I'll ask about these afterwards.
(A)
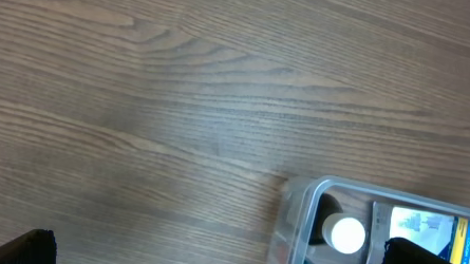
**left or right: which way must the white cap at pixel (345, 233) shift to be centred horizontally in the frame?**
left

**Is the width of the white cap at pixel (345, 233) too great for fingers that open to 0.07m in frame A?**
no

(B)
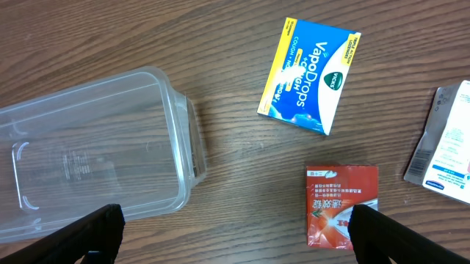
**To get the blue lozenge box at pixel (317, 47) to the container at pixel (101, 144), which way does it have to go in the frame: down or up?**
down

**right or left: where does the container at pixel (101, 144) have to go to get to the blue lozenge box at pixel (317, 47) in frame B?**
right

